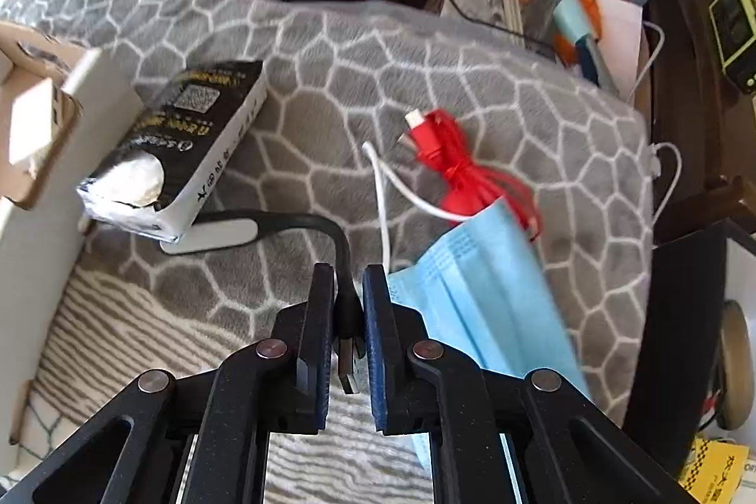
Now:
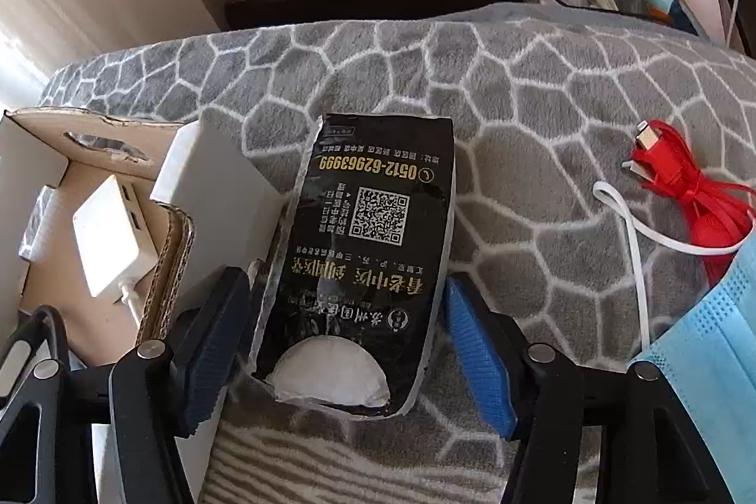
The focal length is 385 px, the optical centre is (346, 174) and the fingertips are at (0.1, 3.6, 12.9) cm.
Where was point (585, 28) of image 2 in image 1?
[433, 33]
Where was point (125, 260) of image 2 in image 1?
[38, 141]
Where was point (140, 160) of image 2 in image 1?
[64, 71]
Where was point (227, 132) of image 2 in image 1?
[129, 62]
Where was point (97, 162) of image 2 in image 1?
[35, 69]
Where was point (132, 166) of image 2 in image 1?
[59, 75]
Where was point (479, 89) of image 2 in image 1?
[307, 62]
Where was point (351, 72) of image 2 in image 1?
[223, 34]
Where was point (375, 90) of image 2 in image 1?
[234, 50]
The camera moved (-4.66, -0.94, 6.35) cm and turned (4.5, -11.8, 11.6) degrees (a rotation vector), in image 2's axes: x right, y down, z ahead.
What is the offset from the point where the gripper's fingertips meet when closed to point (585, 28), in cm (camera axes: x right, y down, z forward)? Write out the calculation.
Match in image 1: (433, 33)
Lens distortion: too large to triangulate
Estimated depth ≈ 17.3 cm
Right of the camera ≈ 13.3 cm
Down from the camera ≈ -8.2 cm
From the fingertips = (right, down, depth) - fingertips = (13.3, -8.2, 17.3) - (0.1, 3.6, 12.9) = (13.2, -11.8, 4.4) cm
If I closed now, would that point be between the fingertips? no
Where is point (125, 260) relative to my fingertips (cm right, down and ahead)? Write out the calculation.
Match in image 1: (38, 141)
Lens distortion: too large to triangulate
Estimated depth ≈ 14.6 cm
Right of the camera ≈ -9.8 cm
Down from the camera ≈ 3.8 cm
From the fingertips = (right, down, depth) - fingertips = (-9.8, 3.8, 14.6) - (0.1, 3.6, 12.9) = (-9.9, 0.2, 1.7) cm
If I closed now, would that point be between the fingertips? no
